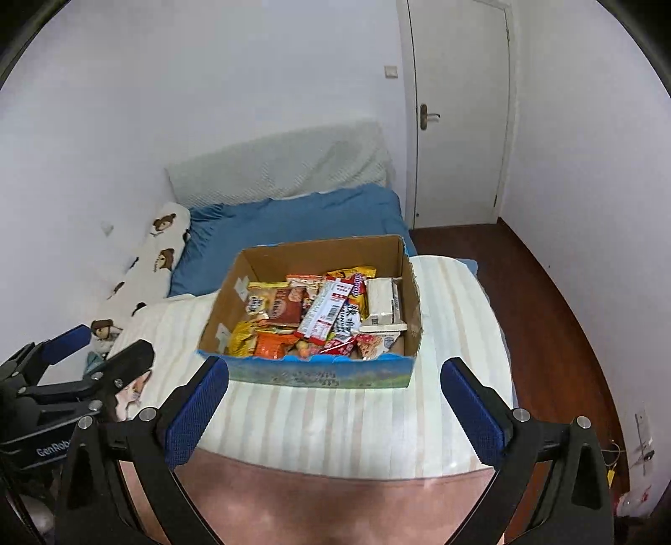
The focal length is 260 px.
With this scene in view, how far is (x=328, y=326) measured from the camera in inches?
16.85

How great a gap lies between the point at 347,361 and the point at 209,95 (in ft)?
5.67

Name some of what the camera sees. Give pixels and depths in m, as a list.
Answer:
- orange packet (273, 346): 0.410 m
- blue duvet (294, 218): 1.431 m
- yellow packet (243, 340): 0.408 m
- striped cream blanket (336, 419): 0.356 m
- bear-print bolster (155, 252): 1.181 m
- open cardboard box (319, 252): 0.503 m

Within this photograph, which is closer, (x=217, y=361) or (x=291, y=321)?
(x=217, y=361)

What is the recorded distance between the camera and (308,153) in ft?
4.85

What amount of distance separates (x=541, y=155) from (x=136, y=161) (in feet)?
8.69

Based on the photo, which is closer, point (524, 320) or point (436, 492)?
point (436, 492)

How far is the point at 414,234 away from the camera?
1940mm

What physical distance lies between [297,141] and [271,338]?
1.41m

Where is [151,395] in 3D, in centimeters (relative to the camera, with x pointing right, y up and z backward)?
(-36.5, -22.3, -37.5)

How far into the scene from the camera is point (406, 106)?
1.33 m

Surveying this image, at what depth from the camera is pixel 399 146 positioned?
153.5cm

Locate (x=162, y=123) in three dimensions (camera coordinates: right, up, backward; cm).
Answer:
(-118.5, 107.3, -120.0)

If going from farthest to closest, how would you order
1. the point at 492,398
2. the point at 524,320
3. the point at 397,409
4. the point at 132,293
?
the point at 524,320 → the point at 132,293 → the point at 397,409 → the point at 492,398

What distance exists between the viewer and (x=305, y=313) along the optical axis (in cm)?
48.1

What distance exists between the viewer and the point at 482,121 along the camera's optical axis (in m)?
1.35

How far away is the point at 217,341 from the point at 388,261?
0.35 meters

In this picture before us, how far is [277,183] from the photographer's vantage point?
62.67 inches
